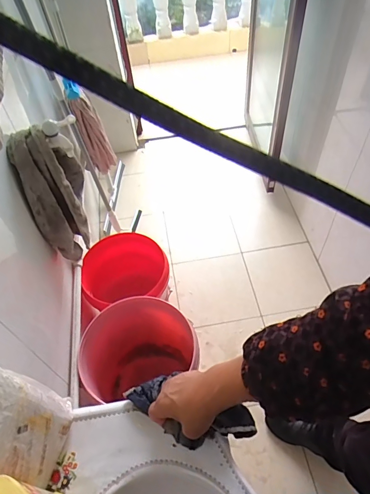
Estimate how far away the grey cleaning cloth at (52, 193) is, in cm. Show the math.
Edge pixels: (23, 129), (79, 260)
Physical size ≈ 35.4 cm
Size in the image = √((79 - 23)² + (260 - 129)²) = 142 px
Focal length ≈ 360 px
Distance from the camera = focal length · physical size / size in the image = 360 · 35.4 / 142 = 89.7 cm
